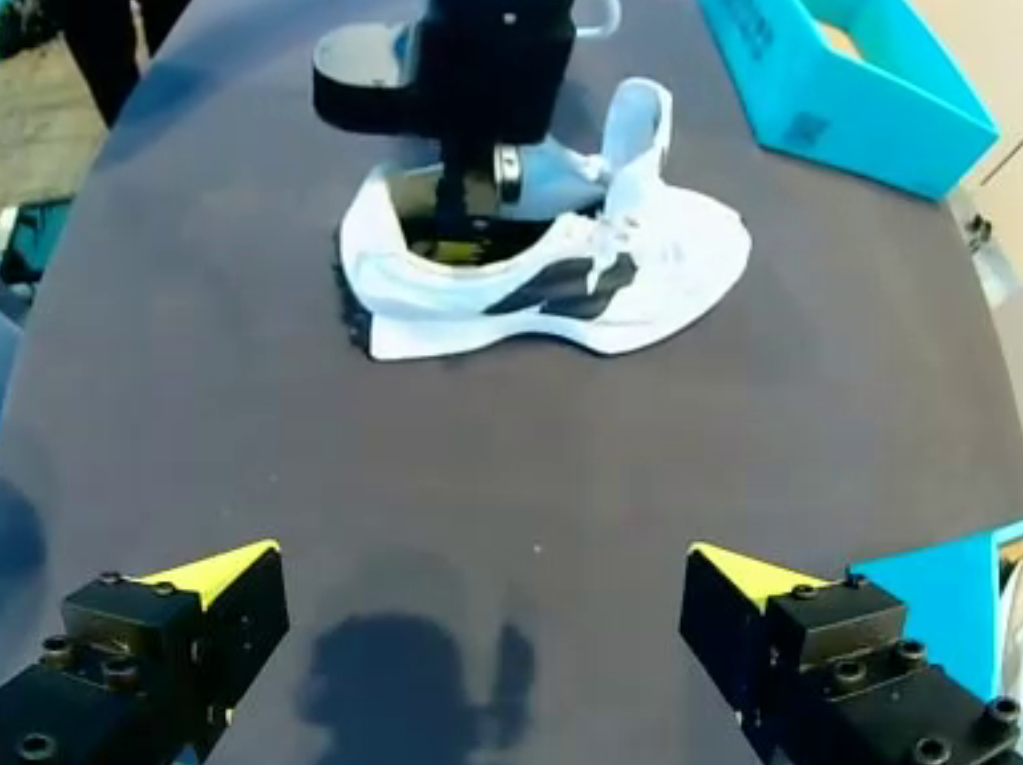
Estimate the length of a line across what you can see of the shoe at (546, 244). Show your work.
True size ~ 25.6 cm
Edge pixels: (348, 315), (694, 193)
Size in pixels = sqrt((694 - 348)**2 + (315 - 193)**2) = 367 px
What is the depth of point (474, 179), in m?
0.252
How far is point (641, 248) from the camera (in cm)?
33.4
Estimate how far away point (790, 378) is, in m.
0.392
